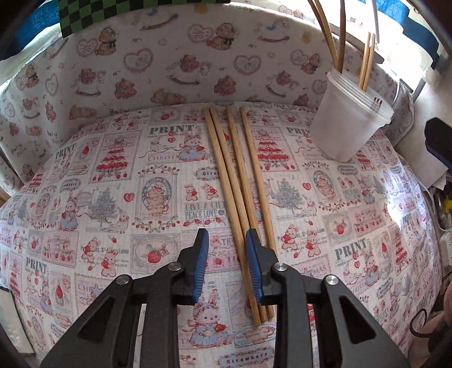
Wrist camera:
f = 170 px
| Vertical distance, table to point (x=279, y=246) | 0.0 cm. |
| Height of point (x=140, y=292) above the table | 5.3 cm. |
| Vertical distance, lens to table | 13.5 cm. |
